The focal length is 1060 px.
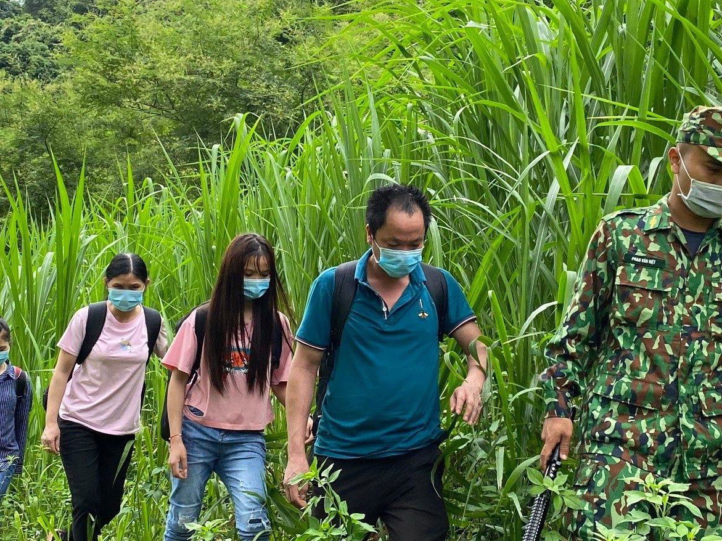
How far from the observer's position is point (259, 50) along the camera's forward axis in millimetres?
19939

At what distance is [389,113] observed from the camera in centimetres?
377

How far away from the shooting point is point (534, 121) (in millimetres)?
2836

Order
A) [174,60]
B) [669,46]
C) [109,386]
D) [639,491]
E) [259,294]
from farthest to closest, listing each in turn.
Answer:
[174,60]
[109,386]
[259,294]
[669,46]
[639,491]

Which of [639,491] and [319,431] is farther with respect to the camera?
[319,431]

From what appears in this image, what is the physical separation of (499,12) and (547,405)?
119cm

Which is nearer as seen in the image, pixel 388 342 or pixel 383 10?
pixel 388 342

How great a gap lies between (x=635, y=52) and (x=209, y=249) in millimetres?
2125

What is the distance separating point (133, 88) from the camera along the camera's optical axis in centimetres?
2019

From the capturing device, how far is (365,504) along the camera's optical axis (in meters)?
2.60

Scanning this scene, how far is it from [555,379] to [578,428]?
0.17 metres

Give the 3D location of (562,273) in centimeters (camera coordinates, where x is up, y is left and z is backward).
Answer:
(-1, -46, -242)

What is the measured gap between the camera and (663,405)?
2088 millimetres

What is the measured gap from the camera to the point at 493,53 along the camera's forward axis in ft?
9.38

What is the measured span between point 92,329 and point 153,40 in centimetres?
1781

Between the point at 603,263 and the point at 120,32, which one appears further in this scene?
the point at 120,32

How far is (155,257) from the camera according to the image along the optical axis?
5.02 m

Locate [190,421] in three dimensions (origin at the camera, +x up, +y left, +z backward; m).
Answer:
(-0.45, 0.51, -3.17)

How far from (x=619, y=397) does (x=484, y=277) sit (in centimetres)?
68

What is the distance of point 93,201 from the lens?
6.16 meters

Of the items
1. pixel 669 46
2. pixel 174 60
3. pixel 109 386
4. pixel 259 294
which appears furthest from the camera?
pixel 174 60

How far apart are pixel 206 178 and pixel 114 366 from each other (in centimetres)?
104

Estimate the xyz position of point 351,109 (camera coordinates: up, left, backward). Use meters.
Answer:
(0.54, 0.03, -3.49)
